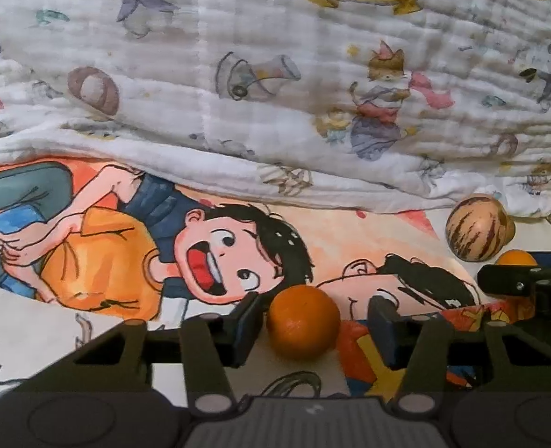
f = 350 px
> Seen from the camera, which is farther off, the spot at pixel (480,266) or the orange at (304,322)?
The farther one is the spot at pixel (480,266).
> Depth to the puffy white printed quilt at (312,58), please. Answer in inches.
Roughly 6.9 inches.
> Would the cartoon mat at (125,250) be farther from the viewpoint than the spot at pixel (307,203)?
No.
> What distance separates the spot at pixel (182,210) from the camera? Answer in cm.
20.7 centimetres from the camera.
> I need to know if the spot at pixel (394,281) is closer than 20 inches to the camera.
Yes.
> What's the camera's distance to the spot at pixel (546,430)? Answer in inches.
About 1.5 inches from the camera.
